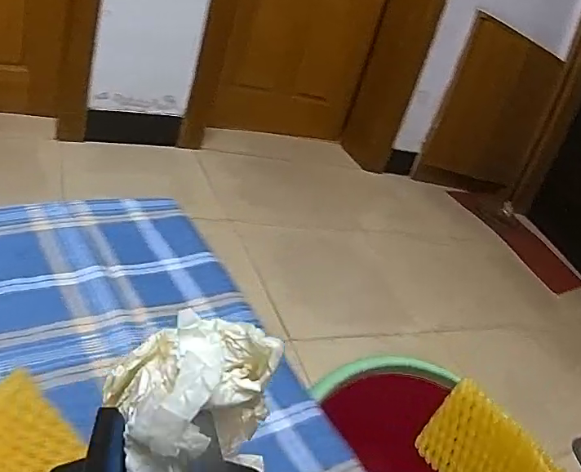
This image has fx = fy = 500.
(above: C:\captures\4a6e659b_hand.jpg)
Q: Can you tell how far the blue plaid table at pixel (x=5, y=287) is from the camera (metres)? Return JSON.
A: {"answer_m": 0.29}
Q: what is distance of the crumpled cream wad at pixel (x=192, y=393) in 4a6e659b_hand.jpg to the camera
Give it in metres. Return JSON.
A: {"answer_m": 0.11}
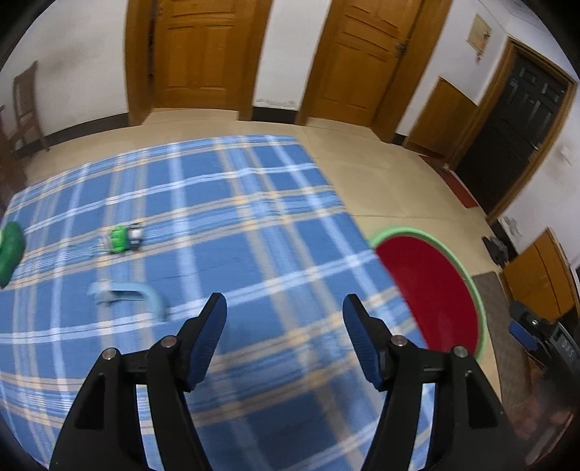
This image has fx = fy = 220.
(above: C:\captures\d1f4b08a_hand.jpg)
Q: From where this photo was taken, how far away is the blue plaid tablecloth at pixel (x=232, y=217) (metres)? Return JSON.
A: {"answer_m": 0.22}
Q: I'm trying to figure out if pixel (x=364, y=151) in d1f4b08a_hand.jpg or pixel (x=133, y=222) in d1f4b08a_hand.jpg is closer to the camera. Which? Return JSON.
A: {"answer": "pixel (x=133, y=222) in d1f4b08a_hand.jpg"}
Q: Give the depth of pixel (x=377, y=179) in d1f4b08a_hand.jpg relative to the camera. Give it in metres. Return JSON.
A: {"answer_m": 1.38}
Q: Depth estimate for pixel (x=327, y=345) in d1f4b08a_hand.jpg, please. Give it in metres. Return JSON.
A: {"answer_m": 0.16}
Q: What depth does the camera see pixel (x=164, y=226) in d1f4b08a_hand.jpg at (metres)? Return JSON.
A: {"answer_m": 0.20}
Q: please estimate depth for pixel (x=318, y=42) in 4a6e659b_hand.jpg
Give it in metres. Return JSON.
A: {"answer_m": 2.12}
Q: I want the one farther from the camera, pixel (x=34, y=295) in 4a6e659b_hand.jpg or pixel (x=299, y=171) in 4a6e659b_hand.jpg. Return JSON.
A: {"answer": "pixel (x=299, y=171) in 4a6e659b_hand.jpg"}
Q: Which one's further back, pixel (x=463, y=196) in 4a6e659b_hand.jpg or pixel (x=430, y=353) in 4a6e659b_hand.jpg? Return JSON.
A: {"answer": "pixel (x=463, y=196) in 4a6e659b_hand.jpg"}
